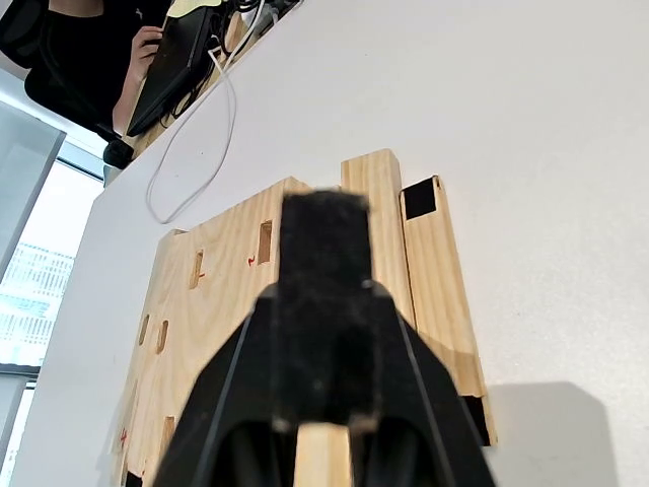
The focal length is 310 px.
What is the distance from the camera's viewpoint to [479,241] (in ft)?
0.52

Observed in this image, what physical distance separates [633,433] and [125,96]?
45.01 inches

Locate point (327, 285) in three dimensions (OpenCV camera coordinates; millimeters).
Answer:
(1, 6, 73)

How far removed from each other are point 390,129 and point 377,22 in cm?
12.4

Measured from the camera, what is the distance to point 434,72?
0.695 feet

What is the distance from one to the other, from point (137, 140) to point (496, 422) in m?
0.78

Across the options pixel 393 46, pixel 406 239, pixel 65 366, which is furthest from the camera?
pixel 65 366

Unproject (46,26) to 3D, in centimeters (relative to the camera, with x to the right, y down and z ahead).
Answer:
(-76.6, -64.8, 82.2)

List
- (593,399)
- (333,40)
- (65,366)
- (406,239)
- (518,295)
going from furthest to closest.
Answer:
(65,366) → (333,40) → (406,239) → (518,295) → (593,399)

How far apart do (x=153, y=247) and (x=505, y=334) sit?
41.1cm

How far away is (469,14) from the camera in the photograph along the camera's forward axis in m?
0.21

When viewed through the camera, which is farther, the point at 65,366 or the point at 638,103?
the point at 65,366

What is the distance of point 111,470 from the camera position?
0.958 feet

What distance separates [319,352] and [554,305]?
117 millimetres

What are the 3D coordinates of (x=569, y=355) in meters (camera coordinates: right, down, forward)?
(0.098, 0.037, 0.123)

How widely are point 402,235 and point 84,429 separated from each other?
0.43 meters

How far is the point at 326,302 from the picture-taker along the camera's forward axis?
0.07 meters

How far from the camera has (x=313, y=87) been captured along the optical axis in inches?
11.70

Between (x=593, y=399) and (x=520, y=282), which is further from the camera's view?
(x=520, y=282)

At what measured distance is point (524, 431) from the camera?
0.404 feet

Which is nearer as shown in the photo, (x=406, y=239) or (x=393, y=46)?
(x=406, y=239)

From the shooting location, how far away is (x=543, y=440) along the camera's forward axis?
0.390 feet

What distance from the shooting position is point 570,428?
11.5cm
